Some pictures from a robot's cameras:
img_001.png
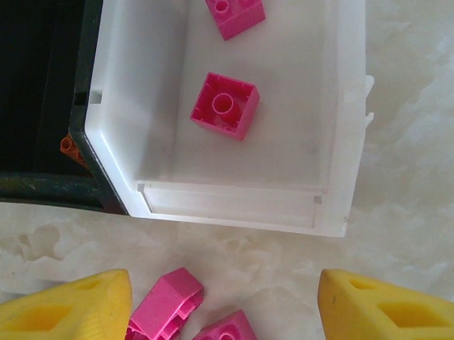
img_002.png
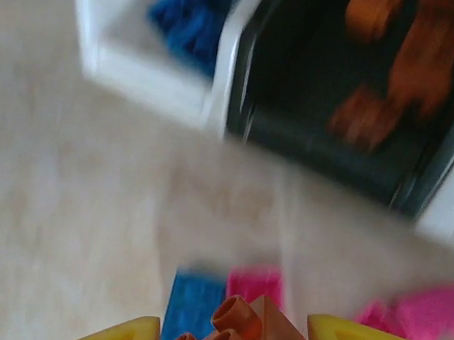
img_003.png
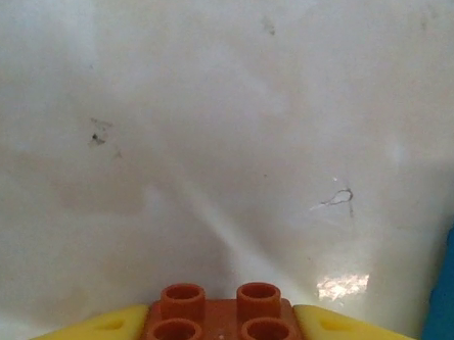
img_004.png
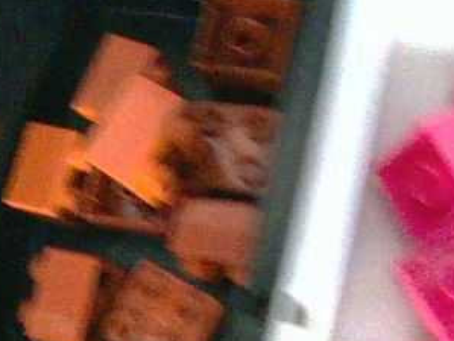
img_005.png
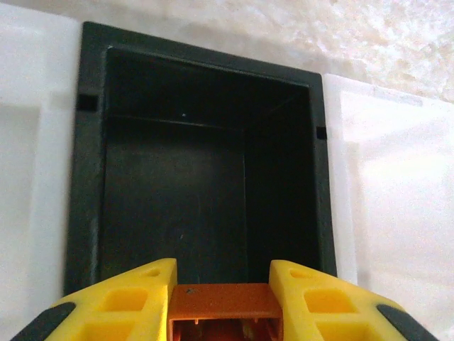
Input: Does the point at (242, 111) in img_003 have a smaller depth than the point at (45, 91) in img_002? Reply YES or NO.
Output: YES
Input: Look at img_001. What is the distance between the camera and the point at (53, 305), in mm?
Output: 69 mm
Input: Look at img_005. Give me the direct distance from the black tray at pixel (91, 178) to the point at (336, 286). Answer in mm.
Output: 88 mm
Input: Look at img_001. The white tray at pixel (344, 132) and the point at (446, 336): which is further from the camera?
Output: the white tray at pixel (344, 132)
